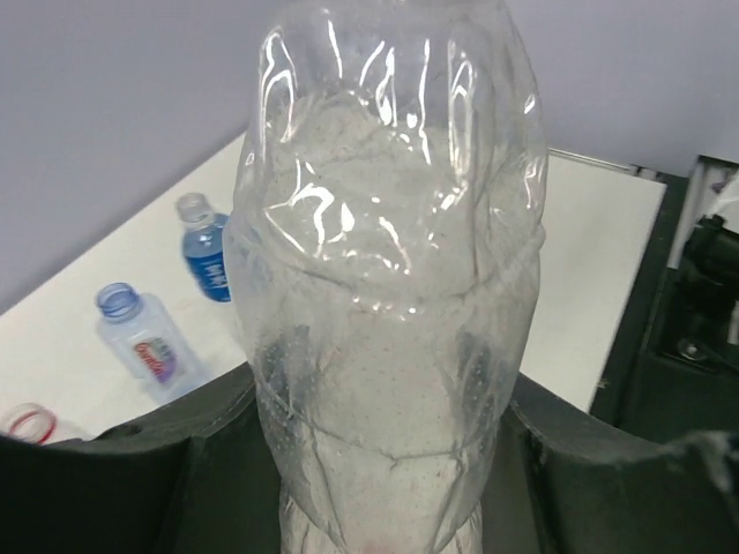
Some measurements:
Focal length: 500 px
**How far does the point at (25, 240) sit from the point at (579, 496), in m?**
0.794 m.

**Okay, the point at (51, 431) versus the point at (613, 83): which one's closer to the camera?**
The point at (51, 431).

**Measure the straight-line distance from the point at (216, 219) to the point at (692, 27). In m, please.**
0.656 m.

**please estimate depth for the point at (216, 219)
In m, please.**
0.476 m.

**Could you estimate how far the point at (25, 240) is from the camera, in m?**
0.684 m.

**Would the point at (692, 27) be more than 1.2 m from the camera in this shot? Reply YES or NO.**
NO.

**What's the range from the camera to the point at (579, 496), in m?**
0.049 m.

